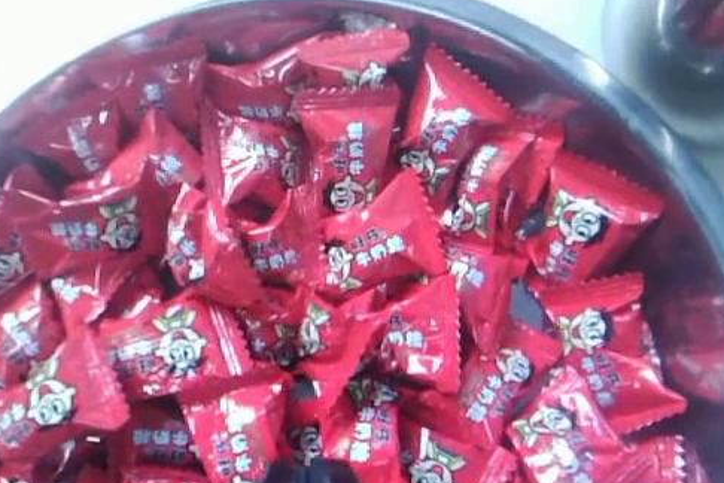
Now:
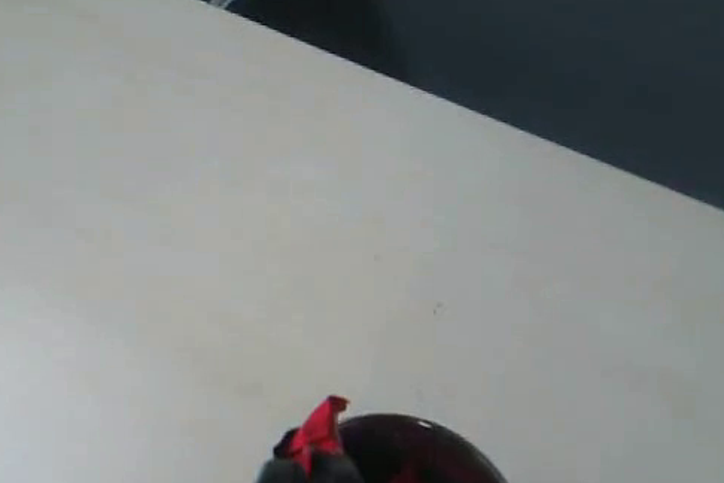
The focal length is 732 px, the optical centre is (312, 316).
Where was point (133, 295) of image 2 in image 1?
out of view
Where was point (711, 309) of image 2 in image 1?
out of view
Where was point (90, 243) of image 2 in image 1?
out of view
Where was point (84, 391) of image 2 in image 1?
out of view
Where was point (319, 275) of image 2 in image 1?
out of view
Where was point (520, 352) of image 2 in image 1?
out of view
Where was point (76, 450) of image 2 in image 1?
out of view
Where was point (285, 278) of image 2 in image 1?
out of view
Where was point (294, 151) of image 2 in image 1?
out of view
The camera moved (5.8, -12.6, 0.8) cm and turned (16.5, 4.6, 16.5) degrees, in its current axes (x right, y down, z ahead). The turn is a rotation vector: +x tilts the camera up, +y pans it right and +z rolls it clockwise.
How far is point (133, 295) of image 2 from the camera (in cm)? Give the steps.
In image 1: out of view, so can't triangulate
Depth: about 31.3 cm
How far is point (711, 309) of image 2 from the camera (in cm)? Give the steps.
In image 1: out of view, so can't triangulate
Depth: about 27.9 cm
